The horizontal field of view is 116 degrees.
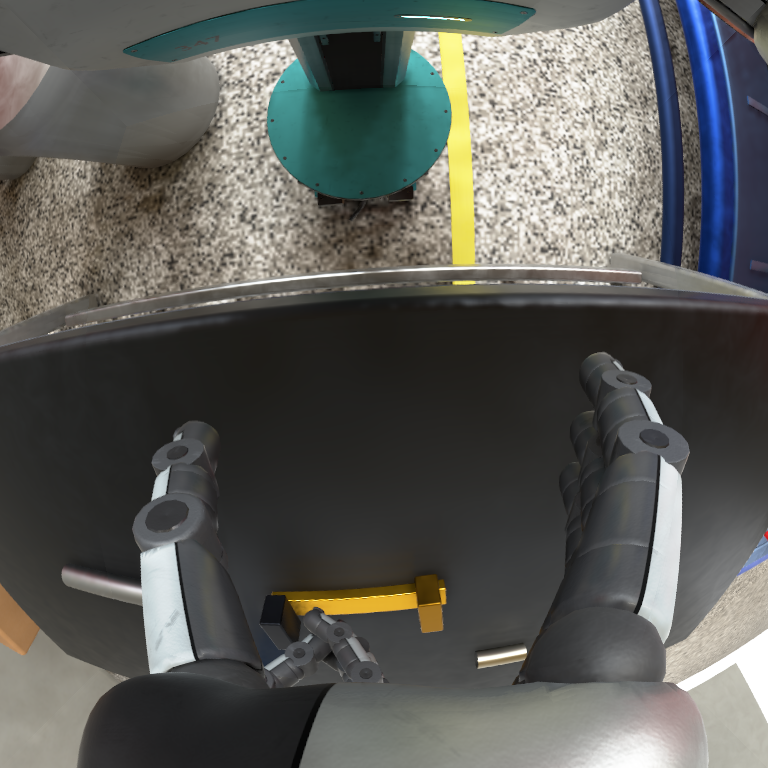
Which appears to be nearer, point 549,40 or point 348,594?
point 348,594

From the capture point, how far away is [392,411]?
352 mm

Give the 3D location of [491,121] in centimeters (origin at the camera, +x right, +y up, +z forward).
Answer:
(32.4, 79.1, 92.7)

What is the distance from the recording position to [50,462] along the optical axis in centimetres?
37.7

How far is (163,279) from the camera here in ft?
3.598

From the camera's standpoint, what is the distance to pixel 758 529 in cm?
50.4

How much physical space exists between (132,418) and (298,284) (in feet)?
2.084

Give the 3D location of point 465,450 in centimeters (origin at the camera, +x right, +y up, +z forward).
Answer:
(8.2, -6.7, 37.2)

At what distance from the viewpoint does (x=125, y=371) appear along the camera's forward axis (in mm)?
328

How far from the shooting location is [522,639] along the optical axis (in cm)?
55.4

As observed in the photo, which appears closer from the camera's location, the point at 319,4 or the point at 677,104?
the point at 319,4

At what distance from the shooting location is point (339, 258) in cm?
109.9

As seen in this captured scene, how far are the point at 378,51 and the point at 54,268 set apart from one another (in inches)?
54.62

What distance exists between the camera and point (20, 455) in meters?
0.374

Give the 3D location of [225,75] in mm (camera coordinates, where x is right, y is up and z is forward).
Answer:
(-491, 955, 833)

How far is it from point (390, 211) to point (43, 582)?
1.330 meters

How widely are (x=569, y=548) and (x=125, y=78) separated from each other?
95.7cm

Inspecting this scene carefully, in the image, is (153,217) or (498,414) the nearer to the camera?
(498,414)

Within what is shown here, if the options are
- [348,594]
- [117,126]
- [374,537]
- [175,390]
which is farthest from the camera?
[117,126]

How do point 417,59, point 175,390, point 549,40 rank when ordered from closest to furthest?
point 175,390
point 417,59
point 549,40

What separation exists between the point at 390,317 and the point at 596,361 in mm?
219

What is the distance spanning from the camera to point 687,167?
3.078 ft

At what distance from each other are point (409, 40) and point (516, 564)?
33.81 inches
